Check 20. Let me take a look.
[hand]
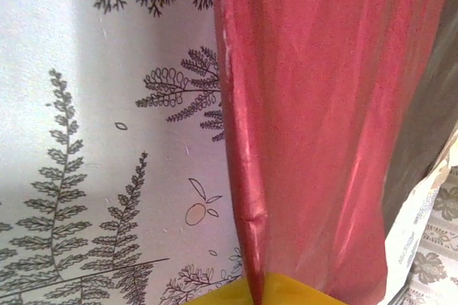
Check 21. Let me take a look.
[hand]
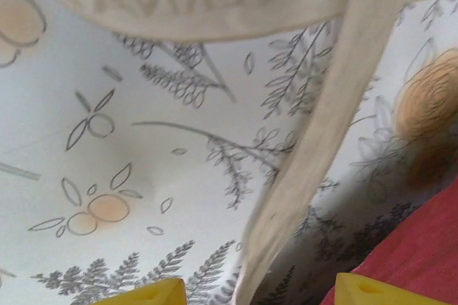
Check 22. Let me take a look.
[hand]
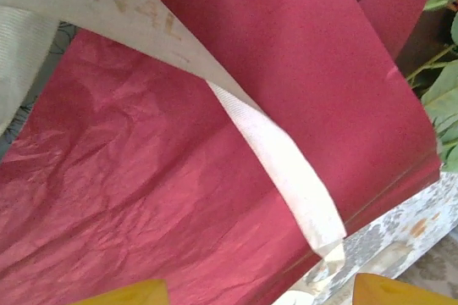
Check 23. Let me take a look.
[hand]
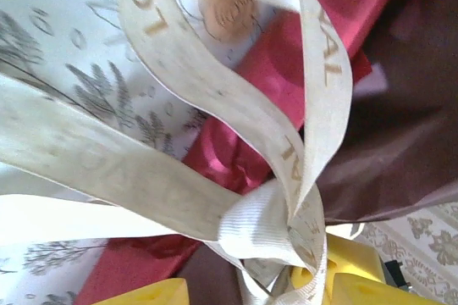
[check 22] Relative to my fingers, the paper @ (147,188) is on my left.
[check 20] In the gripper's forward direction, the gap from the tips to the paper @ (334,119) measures 0.066 m.
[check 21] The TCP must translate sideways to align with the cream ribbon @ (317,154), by 0.023 m to the right.
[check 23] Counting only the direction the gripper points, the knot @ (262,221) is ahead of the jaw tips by 0.019 m.
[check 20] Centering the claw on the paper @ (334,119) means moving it 0.033 m to the right and 0.030 m up.
